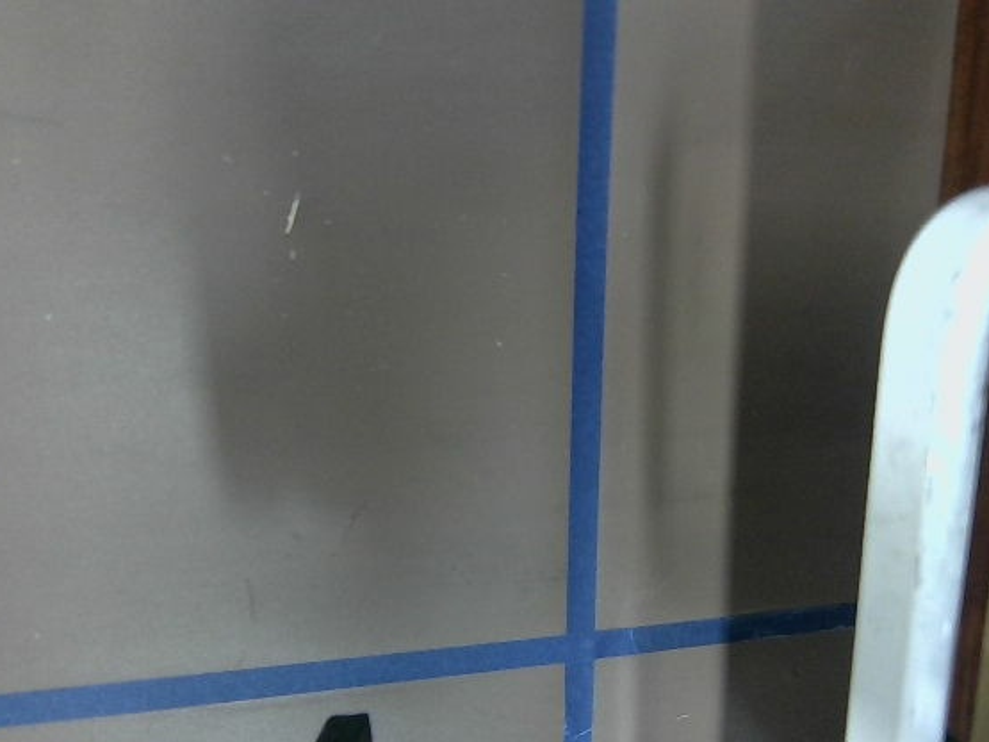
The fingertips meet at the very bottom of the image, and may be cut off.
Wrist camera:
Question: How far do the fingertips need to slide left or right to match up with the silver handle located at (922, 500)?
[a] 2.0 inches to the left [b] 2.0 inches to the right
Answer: [b] 2.0 inches to the right

